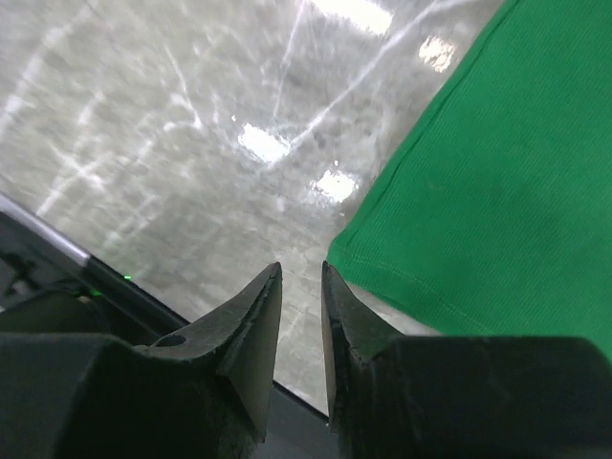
Check which of pixel 206,246 and pixel 381,102 is farther from the camera.
Pixel 206,246.
Check which of pixel 562,301 and pixel 597,27 is farther from the camera.
Pixel 562,301.
Check which of pixel 274,441 and pixel 532,166 is farther from the camera.
Pixel 274,441.
Any idea how far pixel 381,102 is from pixel 206,246? Round it.
About 13 cm.
Could you estimate how far pixel 476,163 is from the camera? Round it.
About 17 cm.
